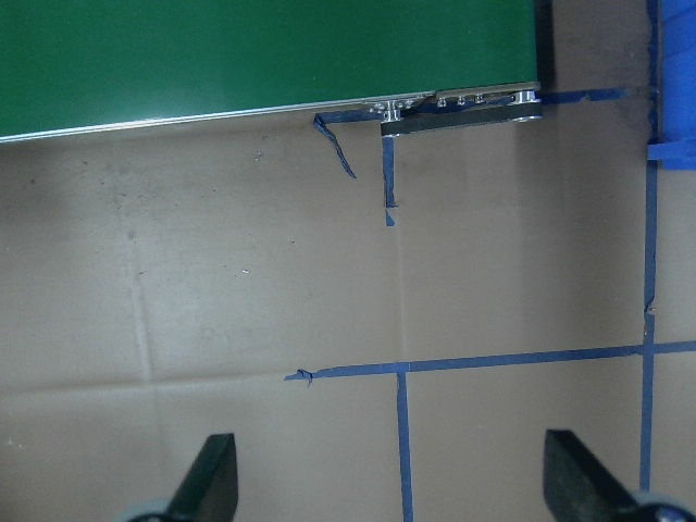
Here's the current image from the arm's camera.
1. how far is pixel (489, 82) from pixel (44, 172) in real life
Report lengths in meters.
Around 0.400 meters
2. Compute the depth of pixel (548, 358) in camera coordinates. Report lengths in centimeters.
Around 49.1 centimeters
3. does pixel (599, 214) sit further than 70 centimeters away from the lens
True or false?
False
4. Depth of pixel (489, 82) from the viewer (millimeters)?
Around 379 millimeters
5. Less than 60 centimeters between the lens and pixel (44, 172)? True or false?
True
